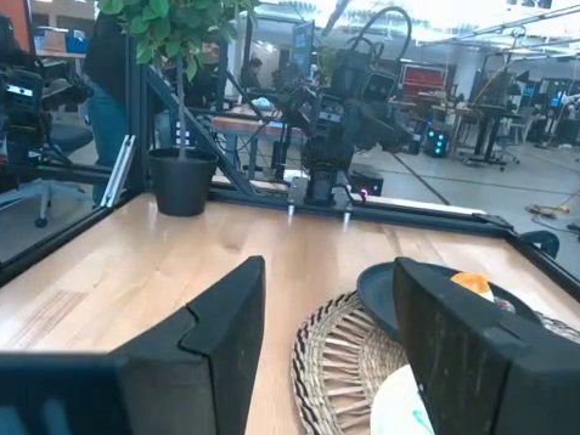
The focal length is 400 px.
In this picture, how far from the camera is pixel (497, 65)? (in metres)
It's about 4.035m away.

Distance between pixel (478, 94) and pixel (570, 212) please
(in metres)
approx 1.472m

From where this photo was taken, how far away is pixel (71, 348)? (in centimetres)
About 33.6cm.

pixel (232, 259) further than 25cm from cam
yes

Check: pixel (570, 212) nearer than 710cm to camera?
yes

